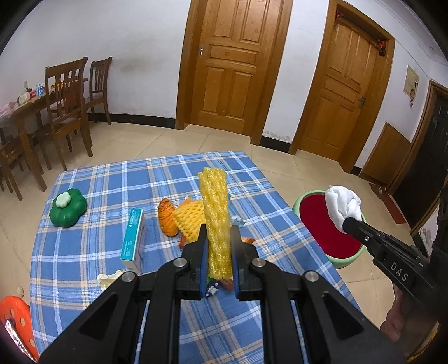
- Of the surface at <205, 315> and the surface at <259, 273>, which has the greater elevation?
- the surface at <259, 273>
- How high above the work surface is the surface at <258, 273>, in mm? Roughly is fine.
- 177 millimeters
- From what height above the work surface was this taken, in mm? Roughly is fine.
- 247 millimeters
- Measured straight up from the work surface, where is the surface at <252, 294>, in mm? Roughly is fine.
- 175 millimeters
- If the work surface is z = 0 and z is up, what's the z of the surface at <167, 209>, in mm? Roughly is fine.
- 36 millimeters
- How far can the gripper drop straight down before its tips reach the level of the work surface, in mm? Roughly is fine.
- 137 millimeters
